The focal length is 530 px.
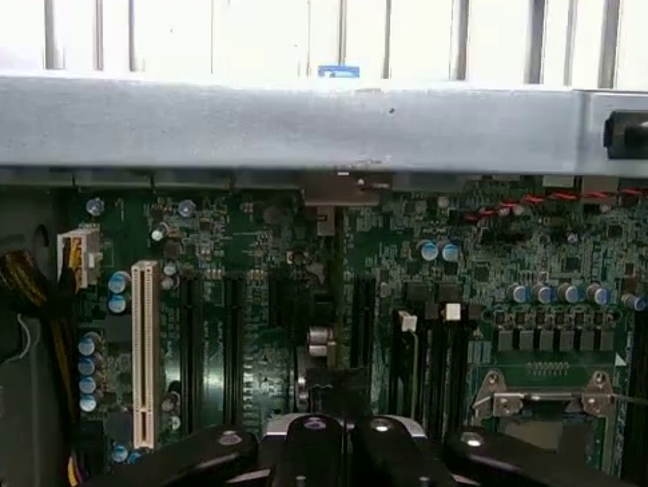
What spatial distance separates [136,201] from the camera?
23.9cm

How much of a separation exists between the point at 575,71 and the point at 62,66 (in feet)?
0.843

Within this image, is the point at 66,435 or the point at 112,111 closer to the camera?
the point at 112,111

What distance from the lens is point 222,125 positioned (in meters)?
0.093

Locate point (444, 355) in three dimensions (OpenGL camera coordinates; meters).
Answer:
(0.058, -0.054, -0.257)

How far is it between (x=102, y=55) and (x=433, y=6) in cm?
16.5

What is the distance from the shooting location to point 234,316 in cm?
24.9

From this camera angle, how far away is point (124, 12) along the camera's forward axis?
24.6 centimetres

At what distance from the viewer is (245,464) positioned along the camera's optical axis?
9.8 cm

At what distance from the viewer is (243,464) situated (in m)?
0.098

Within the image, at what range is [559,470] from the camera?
9.3 cm

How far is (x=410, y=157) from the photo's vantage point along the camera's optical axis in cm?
9.8

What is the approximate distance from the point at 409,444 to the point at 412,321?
13.7 centimetres

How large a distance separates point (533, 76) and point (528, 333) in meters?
0.129

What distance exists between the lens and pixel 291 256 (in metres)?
0.249

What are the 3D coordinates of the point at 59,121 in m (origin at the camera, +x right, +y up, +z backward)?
(-0.047, 0.022, -0.090)

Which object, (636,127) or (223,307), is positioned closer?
(636,127)

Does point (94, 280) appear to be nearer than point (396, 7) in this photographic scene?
Yes

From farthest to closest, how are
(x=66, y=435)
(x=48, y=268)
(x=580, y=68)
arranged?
(x=580, y=68)
(x=66, y=435)
(x=48, y=268)

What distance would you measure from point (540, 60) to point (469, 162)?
0.204 metres

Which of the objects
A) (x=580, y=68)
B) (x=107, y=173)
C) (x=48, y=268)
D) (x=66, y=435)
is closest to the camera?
(x=107, y=173)

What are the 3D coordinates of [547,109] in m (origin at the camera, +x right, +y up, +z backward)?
(0.042, 0.025, -0.099)

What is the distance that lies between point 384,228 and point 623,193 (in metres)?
0.119
